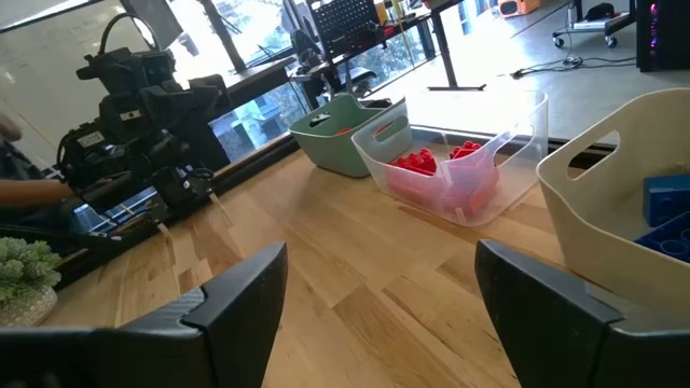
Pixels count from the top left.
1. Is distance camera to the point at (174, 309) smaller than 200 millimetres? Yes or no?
yes
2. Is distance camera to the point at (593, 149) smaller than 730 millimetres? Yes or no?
yes
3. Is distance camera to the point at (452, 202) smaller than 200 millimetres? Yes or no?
no
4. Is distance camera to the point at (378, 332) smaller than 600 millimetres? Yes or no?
yes
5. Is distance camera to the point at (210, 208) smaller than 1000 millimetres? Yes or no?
yes
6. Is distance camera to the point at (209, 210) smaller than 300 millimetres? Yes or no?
no
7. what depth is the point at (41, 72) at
2428 millimetres
